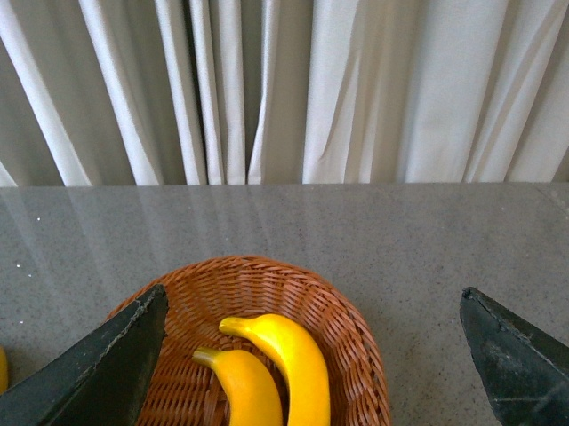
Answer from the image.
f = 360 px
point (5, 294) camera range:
0.43 m
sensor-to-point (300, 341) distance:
0.30 m
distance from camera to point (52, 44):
0.54 m
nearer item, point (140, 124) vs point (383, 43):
point (383, 43)
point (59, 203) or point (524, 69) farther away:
point (59, 203)
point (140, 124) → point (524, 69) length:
0.60 m
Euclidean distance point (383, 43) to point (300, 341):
0.44 m
